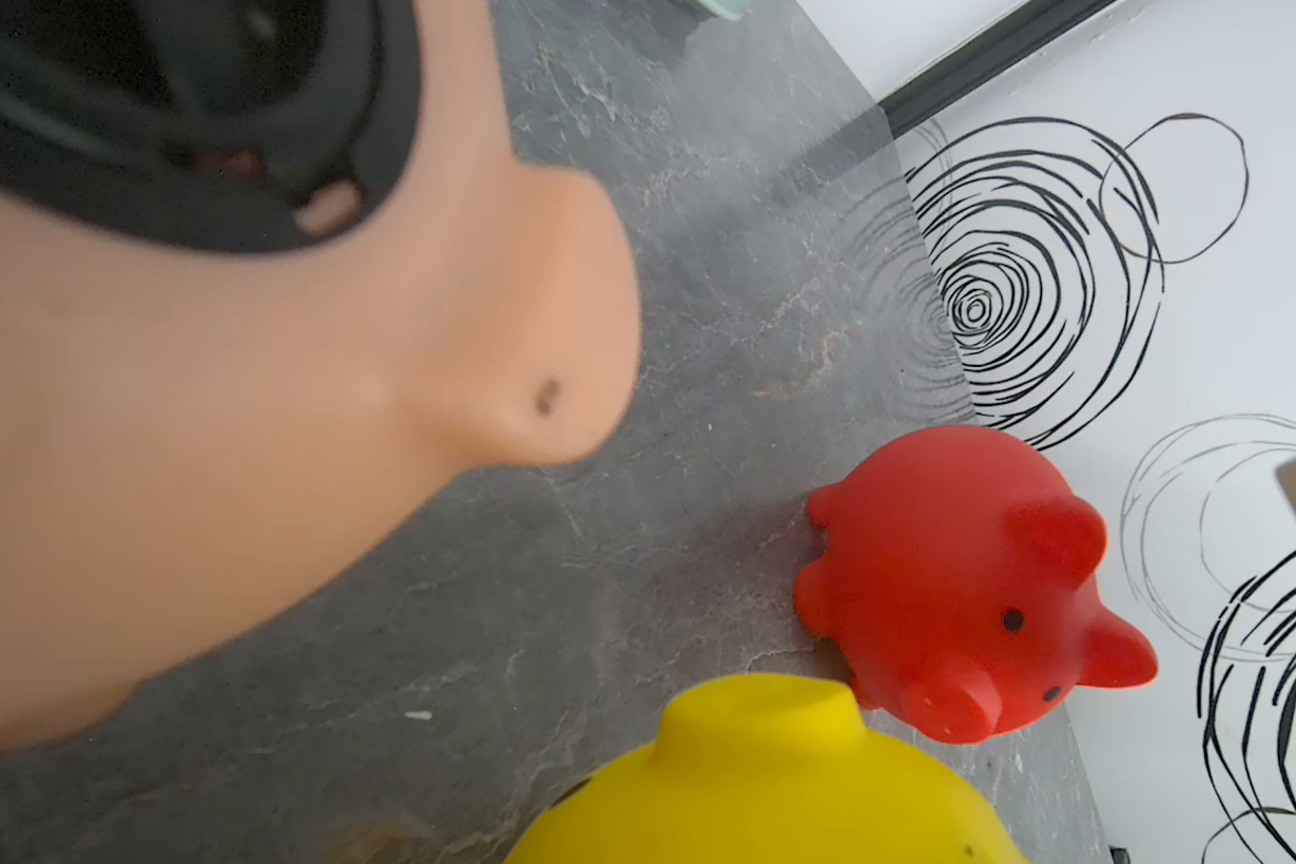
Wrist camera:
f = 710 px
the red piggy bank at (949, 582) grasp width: 10 cm
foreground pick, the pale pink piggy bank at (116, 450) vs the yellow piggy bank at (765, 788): the pale pink piggy bank
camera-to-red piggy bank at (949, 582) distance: 24 cm
